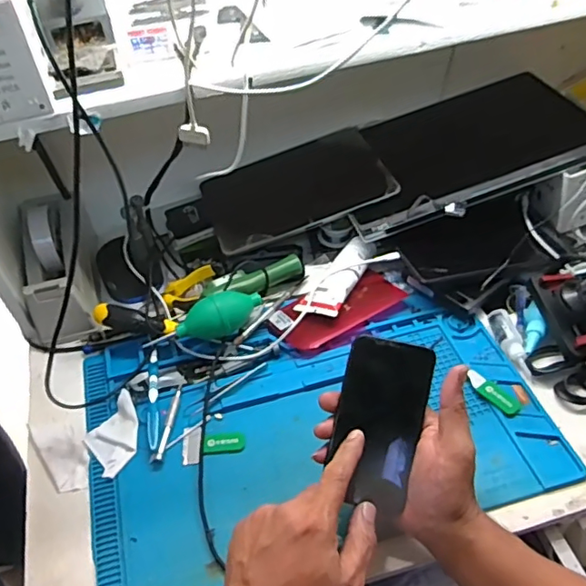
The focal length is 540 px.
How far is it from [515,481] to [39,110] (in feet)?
1.882

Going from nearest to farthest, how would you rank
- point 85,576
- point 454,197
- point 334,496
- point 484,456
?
point 334,496 < point 85,576 < point 484,456 < point 454,197

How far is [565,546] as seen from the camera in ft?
1.652

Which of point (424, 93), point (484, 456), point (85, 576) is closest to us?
point (85, 576)

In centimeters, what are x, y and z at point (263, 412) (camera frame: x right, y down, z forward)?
(-3.2, 13.4, 58.9)

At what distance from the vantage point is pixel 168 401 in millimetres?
599

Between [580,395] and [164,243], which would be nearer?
[580,395]

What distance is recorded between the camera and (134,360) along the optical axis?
651 millimetres

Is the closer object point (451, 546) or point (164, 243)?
point (451, 546)

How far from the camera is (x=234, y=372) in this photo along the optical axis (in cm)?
61.8

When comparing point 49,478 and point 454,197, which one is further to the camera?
point 454,197

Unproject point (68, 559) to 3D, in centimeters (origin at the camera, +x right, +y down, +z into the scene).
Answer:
(-21.5, 25.4, 48.2)

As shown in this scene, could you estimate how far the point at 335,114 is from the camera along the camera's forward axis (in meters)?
0.814

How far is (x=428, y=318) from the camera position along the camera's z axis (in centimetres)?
67.5

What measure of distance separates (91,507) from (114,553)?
0.057 metres

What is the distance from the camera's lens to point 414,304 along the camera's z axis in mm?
690

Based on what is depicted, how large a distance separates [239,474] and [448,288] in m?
0.337

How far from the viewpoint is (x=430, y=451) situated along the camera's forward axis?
43.0 cm

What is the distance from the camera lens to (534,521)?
49.3 centimetres

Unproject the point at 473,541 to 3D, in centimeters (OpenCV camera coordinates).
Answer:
(14.4, 19.8, 41.2)

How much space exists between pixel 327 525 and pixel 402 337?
1.047ft

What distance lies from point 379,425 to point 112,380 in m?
0.335
